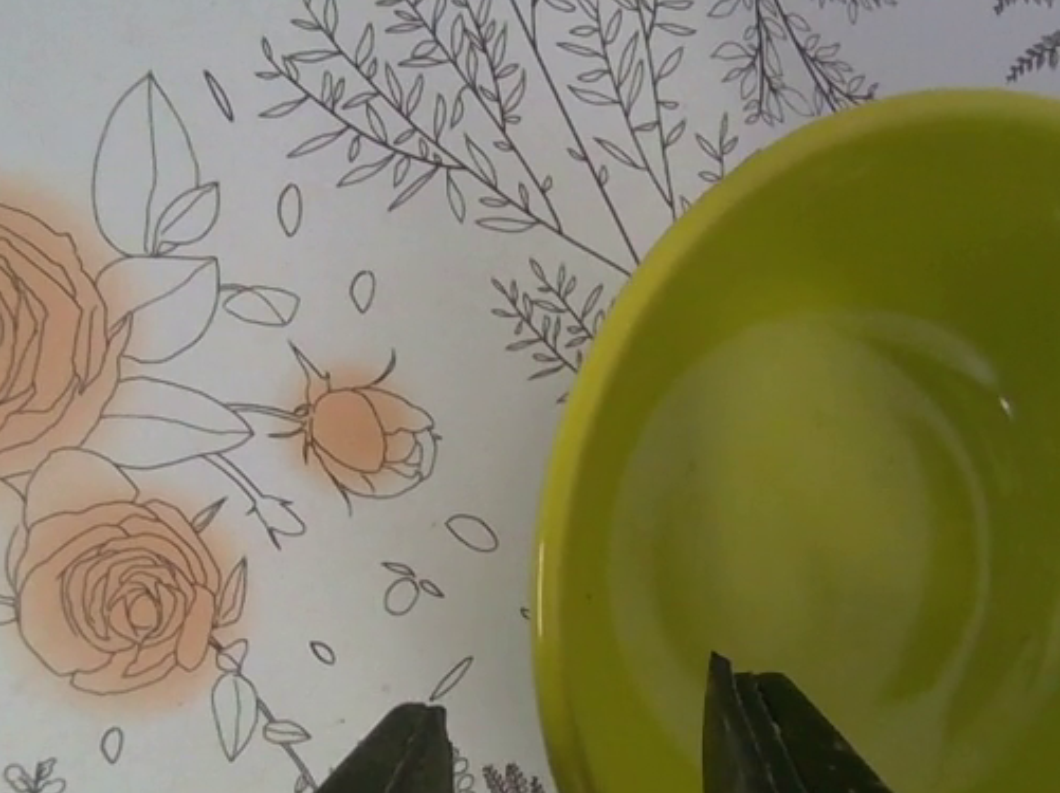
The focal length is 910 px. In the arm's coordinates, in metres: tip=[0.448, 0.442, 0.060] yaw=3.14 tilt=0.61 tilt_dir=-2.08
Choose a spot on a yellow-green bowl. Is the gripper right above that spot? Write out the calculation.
Yellow-green bowl: pixel (959, 474)
Going straight down, the gripper lands at: (574, 751)
Error right in the picture ≈ 0.075 m
Error up in the picture ≈ 0.030 m
Picture right, in the arm's axes = (cos(yaw), sin(yaw)) = (cos(3.14), sin(3.14)) = (-1.000, 0.002)
Picture up, in the arm's axes = (-sin(yaw), cos(yaw)) = (-0.002, -1.000)
Move = error right · picture right + error up · picture up = 0.075 · (-1.000, 0.002) + 0.030 · (-0.002, -1.000) = (-0.075, -0.030) m
Target = tip + move = (0.448, 0.442) + (-0.075, -0.030) = (0.373, 0.412) m
Length of the move = √((-0.075)² + (-0.030)²) = 0.081 m
Lined up (within 0.02 m)? 0.081 ≥ 0.02, so no
